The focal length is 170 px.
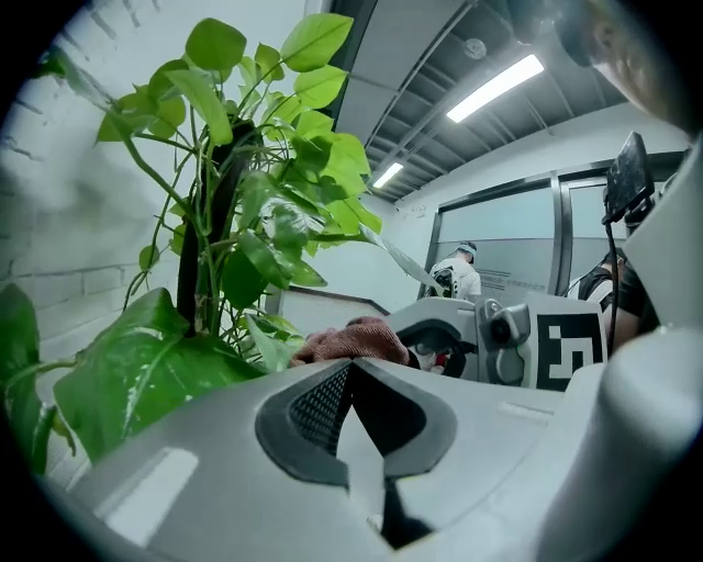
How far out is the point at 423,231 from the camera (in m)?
3.163

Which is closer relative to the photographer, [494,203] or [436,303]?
[436,303]

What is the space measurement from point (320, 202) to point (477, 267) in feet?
8.100

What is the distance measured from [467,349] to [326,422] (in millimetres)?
113

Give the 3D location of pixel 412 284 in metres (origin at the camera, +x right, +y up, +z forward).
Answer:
(1.223, -0.134, 3.219)

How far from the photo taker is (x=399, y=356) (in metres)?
0.112

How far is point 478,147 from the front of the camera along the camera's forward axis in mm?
1760

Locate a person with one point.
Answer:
(455, 274)

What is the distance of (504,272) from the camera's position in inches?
63.01

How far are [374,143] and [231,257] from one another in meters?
3.276

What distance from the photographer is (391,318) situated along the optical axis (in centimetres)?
13.9

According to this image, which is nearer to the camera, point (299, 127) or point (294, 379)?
point (294, 379)

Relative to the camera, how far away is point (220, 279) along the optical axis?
0.252 metres

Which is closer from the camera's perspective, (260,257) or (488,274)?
(260,257)

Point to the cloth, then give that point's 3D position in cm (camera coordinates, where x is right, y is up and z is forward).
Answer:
[348,341], at (-0.2, -4.1, 10.2)

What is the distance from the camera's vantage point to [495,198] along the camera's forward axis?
1.744 metres

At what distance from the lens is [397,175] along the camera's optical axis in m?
3.234

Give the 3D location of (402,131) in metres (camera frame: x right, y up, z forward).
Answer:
(0.794, 2.296, 2.023)

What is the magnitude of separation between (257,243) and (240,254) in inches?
2.57
